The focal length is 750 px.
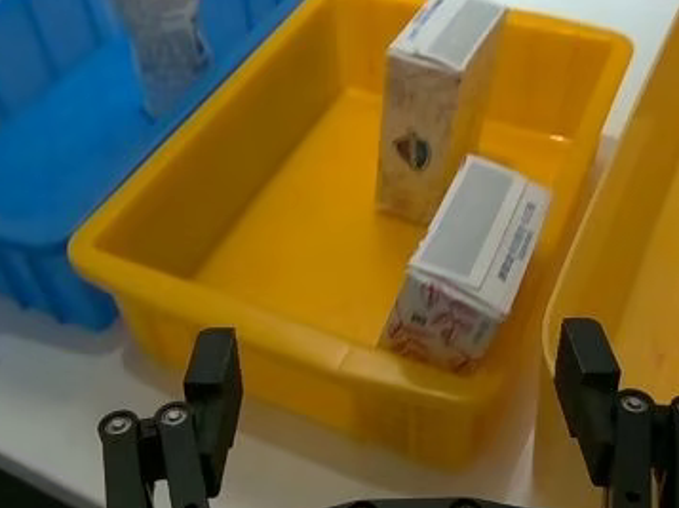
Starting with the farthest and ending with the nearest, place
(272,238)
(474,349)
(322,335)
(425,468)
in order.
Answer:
(272,238), (425,468), (322,335), (474,349)

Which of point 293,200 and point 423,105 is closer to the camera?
point 423,105

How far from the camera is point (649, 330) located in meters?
0.328

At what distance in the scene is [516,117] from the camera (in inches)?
16.37

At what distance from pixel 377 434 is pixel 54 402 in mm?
145

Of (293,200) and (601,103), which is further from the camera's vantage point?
(293,200)

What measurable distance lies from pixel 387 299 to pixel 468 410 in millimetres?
113

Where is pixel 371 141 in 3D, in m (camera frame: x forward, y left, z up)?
(0.422, -0.019, 0.063)

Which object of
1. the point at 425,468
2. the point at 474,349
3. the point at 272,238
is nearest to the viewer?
the point at 474,349

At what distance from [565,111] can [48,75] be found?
0.312 m

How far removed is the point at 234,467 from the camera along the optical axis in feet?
0.999

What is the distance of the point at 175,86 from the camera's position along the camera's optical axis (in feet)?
1.350

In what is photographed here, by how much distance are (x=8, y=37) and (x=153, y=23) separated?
109 millimetres

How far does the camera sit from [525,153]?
40.7cm

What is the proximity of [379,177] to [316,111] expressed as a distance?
0.087 m

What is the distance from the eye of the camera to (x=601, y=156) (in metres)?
0.399

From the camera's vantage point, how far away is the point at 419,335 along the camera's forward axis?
0.248m

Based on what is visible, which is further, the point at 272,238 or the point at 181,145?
the point at 272,238

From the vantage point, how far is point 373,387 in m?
0.251

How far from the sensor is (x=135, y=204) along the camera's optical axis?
31.1 cm

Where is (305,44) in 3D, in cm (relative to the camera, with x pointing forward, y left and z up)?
(40.0, 1.8, 11.2)

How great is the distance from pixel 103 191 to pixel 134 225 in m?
0.019

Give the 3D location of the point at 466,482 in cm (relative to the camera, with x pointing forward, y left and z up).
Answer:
(29.2, -5.0, -9.0)
